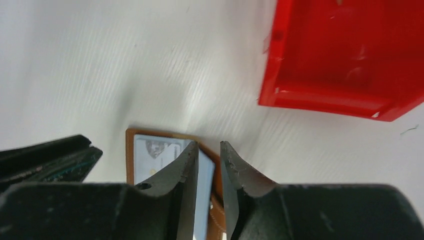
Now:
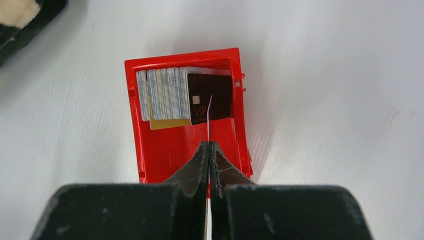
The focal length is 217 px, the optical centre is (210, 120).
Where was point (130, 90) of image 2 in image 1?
out of view
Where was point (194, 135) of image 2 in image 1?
[317, 19]
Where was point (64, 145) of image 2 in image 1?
[124, 16]
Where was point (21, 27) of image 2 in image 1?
out of view
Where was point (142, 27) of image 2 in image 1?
out of view
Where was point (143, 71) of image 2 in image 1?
out of view
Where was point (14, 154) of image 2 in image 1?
[54, 21]
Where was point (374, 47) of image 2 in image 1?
out of view
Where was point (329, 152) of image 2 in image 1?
out of view
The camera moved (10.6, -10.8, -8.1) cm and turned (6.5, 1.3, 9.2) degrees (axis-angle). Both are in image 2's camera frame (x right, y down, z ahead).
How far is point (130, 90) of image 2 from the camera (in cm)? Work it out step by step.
In image 1: out of view, so can't triangulate
Depth by eye: about 22.3 cm
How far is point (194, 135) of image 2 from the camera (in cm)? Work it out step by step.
In image 1: (317, 19)
Lens distortion: small
Corrected for the turn = (317, 19) rotated by (-6.5, -1.3, -9.2) degrees = (292, 34)
Shift in y = 34 - 135 = -101 px
Pixels from centre = 34 - 120 = -86 px
Depth = (focal length * move down - pixels from centre * move ahead) / shift = (217 * (-10.8) - (-86) * (-8.1)) / (-101) = (-2343.6 - 696.6) / (-101) = -3040.2 / (-101) = 30.1 cm
